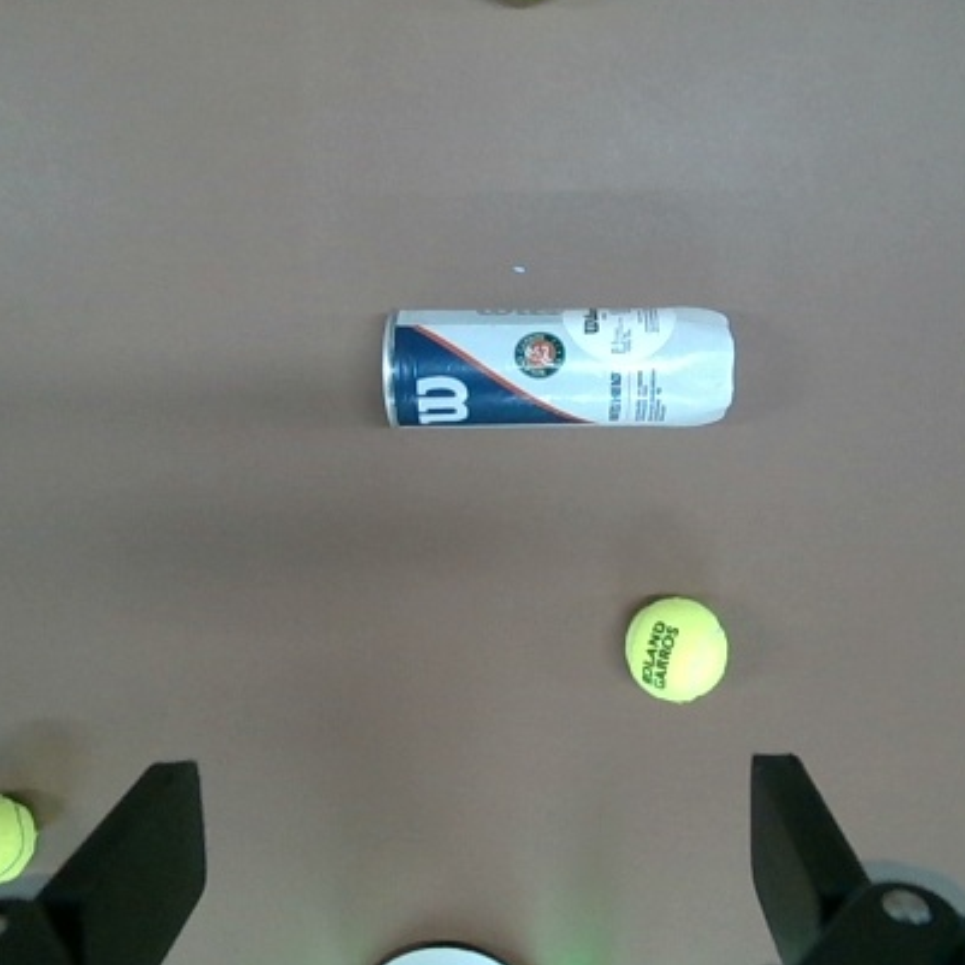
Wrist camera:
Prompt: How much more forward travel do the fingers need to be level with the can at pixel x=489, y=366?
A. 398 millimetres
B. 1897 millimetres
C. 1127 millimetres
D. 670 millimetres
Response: A.

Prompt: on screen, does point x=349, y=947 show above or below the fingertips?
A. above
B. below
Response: B.

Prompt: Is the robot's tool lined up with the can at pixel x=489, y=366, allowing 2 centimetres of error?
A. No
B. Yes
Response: A.

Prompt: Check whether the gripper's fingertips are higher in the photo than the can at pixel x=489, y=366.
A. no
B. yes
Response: A.

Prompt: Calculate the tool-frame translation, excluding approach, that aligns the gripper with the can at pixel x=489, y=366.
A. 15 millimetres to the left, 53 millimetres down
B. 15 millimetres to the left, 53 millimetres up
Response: B.

